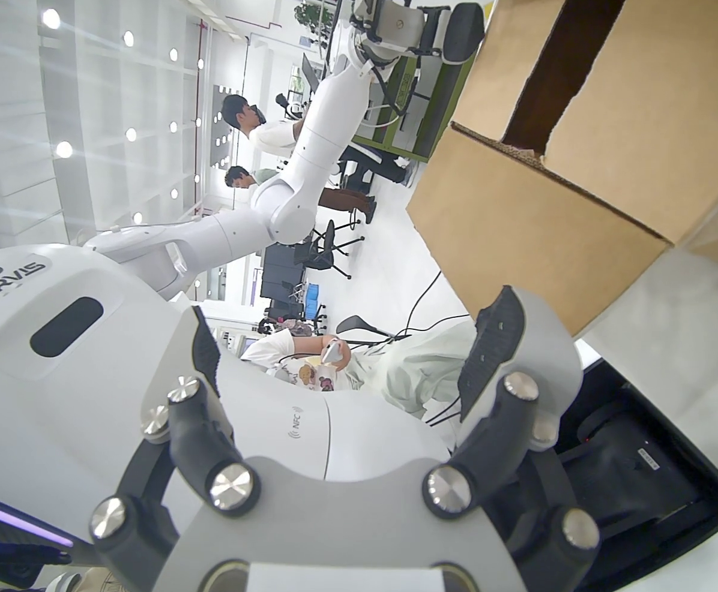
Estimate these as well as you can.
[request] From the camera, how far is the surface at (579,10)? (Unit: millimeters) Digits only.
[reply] 202
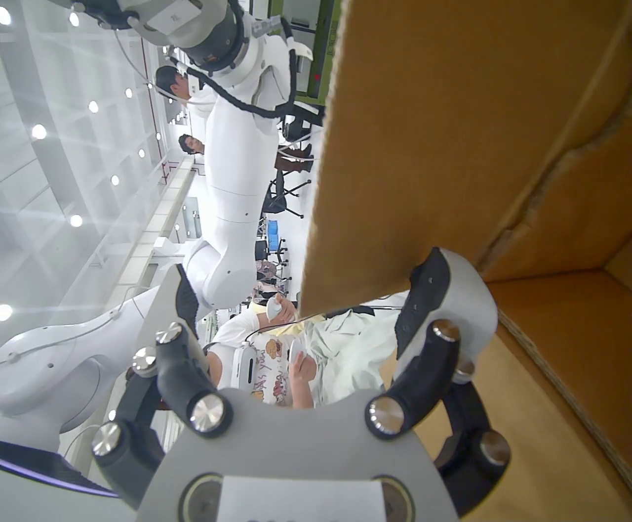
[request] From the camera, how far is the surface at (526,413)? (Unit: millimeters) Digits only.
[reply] 103
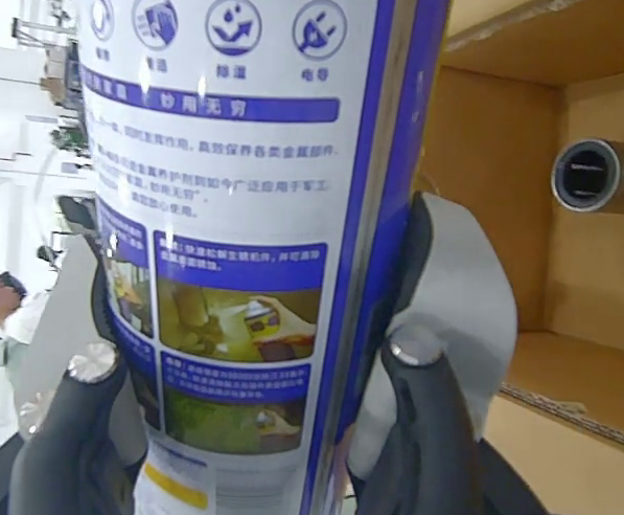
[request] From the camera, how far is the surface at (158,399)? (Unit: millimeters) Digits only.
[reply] 97
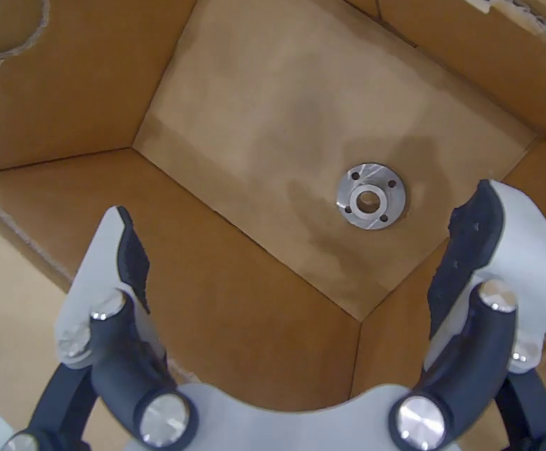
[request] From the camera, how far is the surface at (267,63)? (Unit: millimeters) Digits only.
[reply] 270
